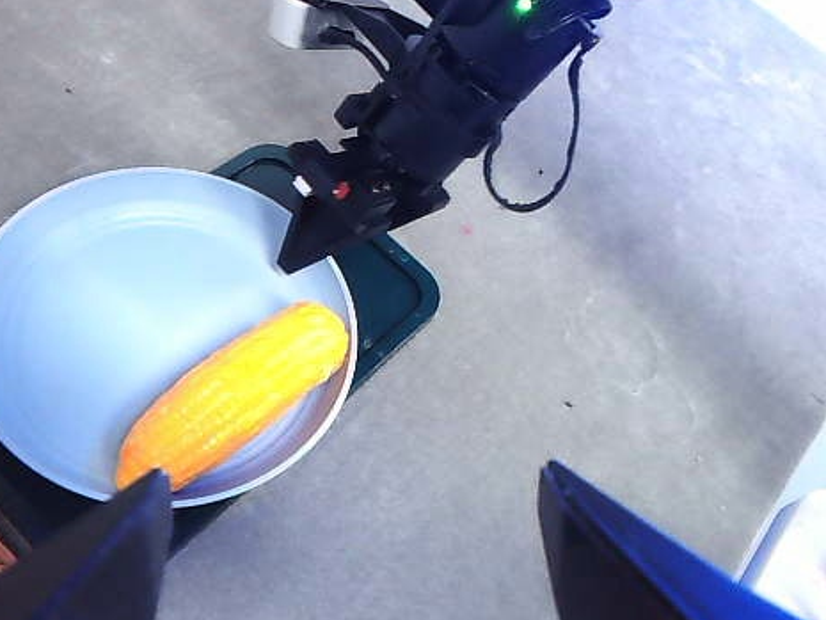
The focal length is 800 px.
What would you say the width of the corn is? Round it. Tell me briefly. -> Just about 0.05 metres.
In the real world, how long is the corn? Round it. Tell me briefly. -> Best guess, 0.14 metres.
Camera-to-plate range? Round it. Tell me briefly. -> 0.45 metres or so.
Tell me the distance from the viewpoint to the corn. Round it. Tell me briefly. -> 0.40 metres.
